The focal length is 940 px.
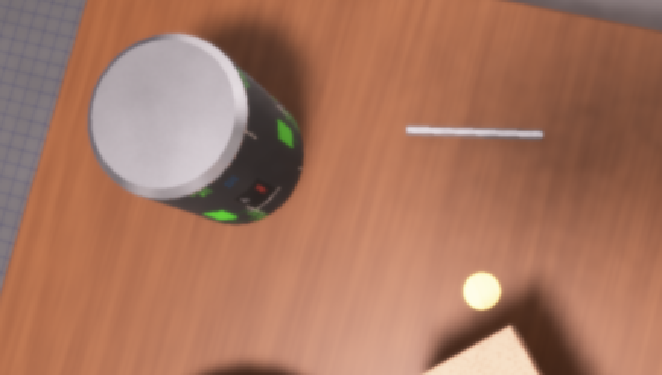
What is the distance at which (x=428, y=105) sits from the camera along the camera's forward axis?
50.0 centimetres

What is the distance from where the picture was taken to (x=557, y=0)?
0.767 metres

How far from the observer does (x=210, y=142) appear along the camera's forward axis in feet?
1.330

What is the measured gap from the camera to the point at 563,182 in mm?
479

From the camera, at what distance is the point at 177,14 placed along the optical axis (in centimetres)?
53.9

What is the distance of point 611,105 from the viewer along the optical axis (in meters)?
0.479

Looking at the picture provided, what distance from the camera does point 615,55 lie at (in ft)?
1.583

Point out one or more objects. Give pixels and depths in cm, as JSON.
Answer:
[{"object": "can", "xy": [194, 131], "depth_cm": 40.8}, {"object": "coin", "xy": [481, 291], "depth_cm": 47.7}]
